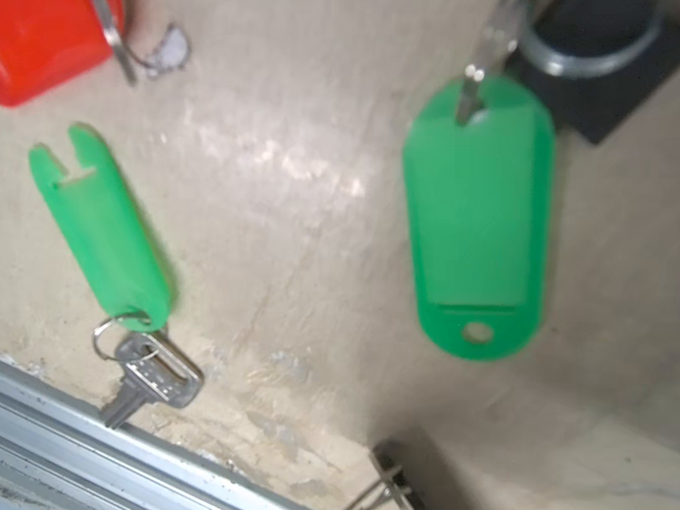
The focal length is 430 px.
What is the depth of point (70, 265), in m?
0.114
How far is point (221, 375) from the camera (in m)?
0.118
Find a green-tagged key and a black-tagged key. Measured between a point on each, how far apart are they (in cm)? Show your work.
Green-tagged key: pixel (478, 149), depth ≈ 6.6 cm
Black-tagged key: pixel (610, 48), depth ≈ 5.5 cm
Gap in the image plane ≈ 1.5 cm
Depth gap = 6.6 - 5.5 = 1.1 cm
Straight-line distance = √(gap in the image plane² + depth gap²) = √(1.5² + 1.1²) = 1.9 cm
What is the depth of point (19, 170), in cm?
10.2
